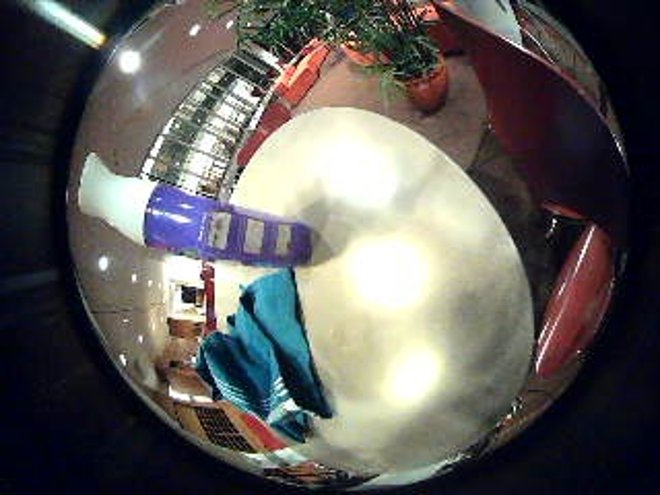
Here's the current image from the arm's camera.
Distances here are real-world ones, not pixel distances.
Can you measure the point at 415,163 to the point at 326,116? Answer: 16.2 centimetres
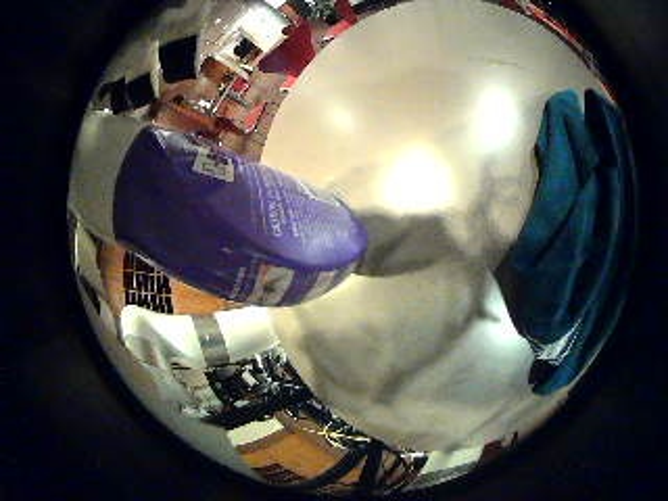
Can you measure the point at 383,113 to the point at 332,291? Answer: 18.9 centimetres
